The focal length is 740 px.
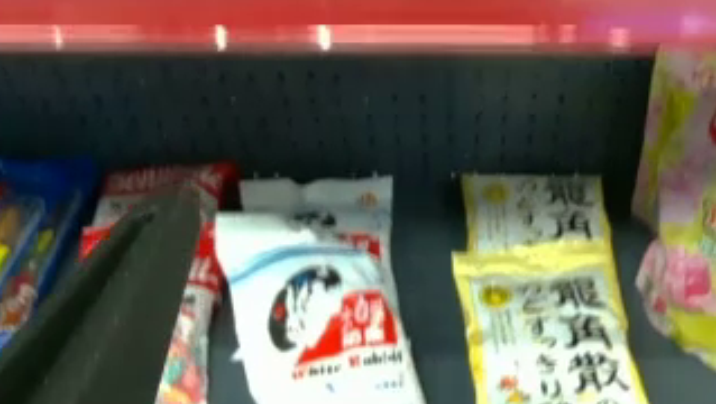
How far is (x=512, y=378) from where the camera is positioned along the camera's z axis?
0.463 m

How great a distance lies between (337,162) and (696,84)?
279 mm

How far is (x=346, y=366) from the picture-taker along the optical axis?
45.4 centimetres

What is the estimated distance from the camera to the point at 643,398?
451mm

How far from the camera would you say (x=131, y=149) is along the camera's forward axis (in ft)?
2.045

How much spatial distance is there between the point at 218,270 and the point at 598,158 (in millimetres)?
304

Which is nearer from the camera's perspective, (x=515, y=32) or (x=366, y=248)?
(x=515, y=32)

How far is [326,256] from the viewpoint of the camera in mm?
491

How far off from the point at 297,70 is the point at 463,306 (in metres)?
0.208

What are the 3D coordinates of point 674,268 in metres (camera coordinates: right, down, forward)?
(0.208, 0.043, 0.467)

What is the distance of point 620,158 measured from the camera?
0.574 m

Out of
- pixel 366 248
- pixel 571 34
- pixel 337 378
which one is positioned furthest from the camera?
pixel 366 248

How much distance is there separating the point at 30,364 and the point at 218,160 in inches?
21.13

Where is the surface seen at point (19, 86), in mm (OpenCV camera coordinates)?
(-252, -86, 589)

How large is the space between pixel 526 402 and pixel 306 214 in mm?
218

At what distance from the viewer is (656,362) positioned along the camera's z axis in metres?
0.482

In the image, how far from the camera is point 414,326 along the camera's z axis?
1.688 ft

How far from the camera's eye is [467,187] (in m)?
0.586

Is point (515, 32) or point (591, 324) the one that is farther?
point (591, 324)

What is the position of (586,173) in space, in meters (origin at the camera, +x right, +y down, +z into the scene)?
(0.186, -0.022, 0.587)

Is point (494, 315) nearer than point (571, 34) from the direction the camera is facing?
No

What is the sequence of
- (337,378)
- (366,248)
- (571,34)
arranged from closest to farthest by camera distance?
(571,34) < (337,378) < (366,248)

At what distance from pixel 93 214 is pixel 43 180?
0.044 metres
